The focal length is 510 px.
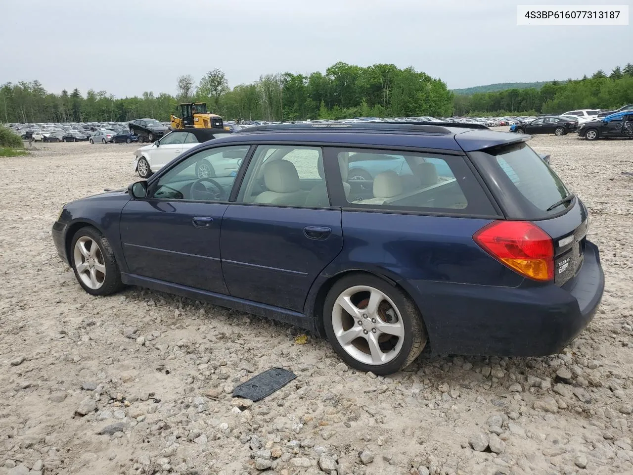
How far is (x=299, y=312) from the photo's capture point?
12.2 ft

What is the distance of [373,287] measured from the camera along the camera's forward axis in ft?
10.8

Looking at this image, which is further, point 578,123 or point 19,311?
point 578,123

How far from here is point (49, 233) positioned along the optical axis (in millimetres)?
8086

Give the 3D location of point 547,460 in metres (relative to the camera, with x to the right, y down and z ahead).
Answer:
(1.19, 1.15, 2.60)

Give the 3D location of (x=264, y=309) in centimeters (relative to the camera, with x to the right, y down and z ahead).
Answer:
(-40, 56, 392)

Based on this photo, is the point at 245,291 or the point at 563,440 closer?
the point at 563,440

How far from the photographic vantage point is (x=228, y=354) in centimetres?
389

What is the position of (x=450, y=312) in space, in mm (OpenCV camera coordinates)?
(810, 452, 3055)

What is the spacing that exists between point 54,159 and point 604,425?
30.6 m

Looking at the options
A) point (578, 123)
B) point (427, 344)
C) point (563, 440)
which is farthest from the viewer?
point (578, 123)

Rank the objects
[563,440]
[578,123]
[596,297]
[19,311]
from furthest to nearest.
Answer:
[578,123] > [19,311] > [596,297] > [563,440]

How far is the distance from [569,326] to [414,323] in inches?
34.9

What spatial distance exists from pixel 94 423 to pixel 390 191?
2.34m

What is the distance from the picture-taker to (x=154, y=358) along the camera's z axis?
387 cm

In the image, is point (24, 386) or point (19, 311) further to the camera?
point (19, 311)

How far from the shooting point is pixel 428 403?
316 centimetres

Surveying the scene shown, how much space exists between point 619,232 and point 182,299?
19.5 feet

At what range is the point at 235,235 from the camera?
390 centimetres

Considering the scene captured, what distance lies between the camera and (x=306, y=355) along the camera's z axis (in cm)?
383

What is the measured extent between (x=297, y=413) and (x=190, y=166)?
2420 millimetres

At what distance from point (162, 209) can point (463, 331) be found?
2.73 m

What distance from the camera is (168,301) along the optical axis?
16.3 feet
